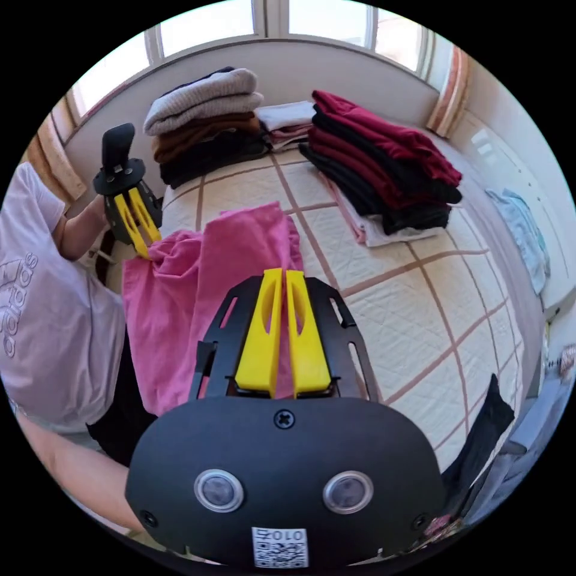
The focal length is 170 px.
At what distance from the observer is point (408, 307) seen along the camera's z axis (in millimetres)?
248

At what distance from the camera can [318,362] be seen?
2.71 inches

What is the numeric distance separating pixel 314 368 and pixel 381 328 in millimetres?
220

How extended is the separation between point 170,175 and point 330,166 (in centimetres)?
41.1

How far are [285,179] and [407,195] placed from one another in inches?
10.75

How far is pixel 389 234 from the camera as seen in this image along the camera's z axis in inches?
9.67

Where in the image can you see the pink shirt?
(180,300)

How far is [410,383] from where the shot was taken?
0.207 meters

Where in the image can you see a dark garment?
(480, 432)

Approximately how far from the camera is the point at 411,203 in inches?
8.08

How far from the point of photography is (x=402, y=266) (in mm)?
273

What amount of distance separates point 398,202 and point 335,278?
159 mm

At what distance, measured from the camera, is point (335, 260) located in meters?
0.273

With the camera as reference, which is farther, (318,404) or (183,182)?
(183,182)

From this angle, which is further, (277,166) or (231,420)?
(277,166)

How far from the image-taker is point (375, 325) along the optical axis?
0.783 feet

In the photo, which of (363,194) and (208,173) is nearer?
(363,194)

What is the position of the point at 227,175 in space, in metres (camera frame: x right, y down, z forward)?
(-0.155, -0.301, 0.352)

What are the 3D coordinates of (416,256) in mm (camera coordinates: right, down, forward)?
(264, -76, 282)
